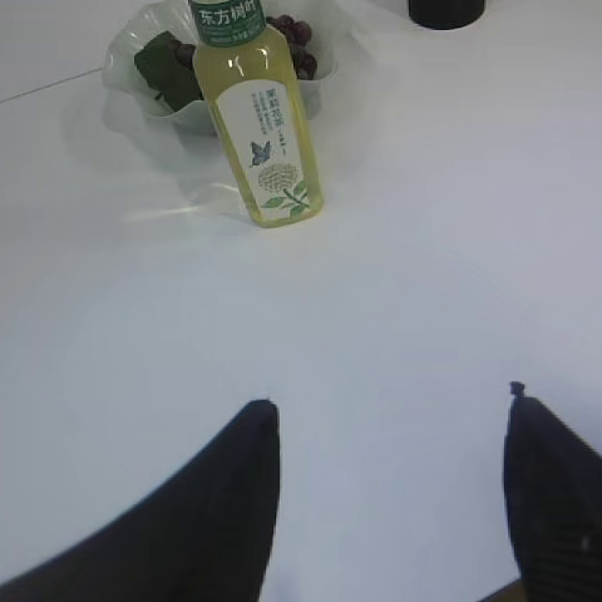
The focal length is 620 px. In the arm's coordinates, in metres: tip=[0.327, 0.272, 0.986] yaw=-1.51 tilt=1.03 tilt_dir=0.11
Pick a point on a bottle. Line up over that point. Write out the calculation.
Bottle: pixel (243, 62)
Going straight down, the gripper lands: below the image
Offset right in the image ≈ -0.095 m
Offset up in the image ≈ 0.283 m
Image right, in the arm's axes = (cos(yaw), sin(yaw)) = (cos(-1.51), sin(-1.51)) = (0.061, -0.998)
Image up, in the arm's axes = (-sin(yaw), cos(yaw)) = (0.998, 0.061)
Move = offset right × image right + offset up × image up = -0.095 × (0.061, -0.998) + 0.283 × (0.998, 0.061) = (0.277, 0.112) m
Goal = tip + move = (0.327, 0.272) + (0.277, 0.112) = (0.604, 0.384) m
Distance to move = √(0.277² + 0.112²) = 0.299 m
Lined up before the move (within 0.02 m)? 0.299 ≥ 0.02, so no
